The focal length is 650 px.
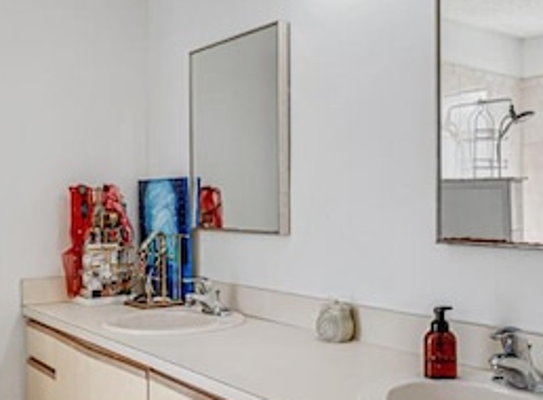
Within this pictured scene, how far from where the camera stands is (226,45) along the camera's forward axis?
2.57 metres

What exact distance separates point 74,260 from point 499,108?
1858mm

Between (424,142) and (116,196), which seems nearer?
(424,142)

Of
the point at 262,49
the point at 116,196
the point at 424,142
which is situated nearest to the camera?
the point at 424,142

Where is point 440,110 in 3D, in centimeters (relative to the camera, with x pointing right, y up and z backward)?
(45, 24, -178)

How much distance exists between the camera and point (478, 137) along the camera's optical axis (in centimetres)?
171

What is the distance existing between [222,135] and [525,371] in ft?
4.94

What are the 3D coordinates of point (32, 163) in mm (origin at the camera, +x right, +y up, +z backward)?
(-1019, 154, -2734)

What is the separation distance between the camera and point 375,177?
198cm

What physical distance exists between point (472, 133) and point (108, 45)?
1.87 meters

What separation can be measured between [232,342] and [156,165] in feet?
4.15

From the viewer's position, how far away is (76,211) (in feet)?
9.06

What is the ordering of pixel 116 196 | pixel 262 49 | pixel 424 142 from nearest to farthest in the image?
pixel 424 142 → pixel 262 49 → pixel 116 196

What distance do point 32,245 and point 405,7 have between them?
5.84 feet

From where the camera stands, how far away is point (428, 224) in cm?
182

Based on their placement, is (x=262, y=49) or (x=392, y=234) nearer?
(x=392, y=234)

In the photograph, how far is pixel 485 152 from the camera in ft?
5.55

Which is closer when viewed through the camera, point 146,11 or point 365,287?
point 365,287

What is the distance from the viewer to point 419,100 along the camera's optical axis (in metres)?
1.85

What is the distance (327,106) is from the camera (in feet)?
7.03

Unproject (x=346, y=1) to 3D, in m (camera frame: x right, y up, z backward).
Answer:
(0.23, 0.62, -2.08)

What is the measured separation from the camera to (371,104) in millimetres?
1991

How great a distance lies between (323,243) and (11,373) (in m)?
1.47
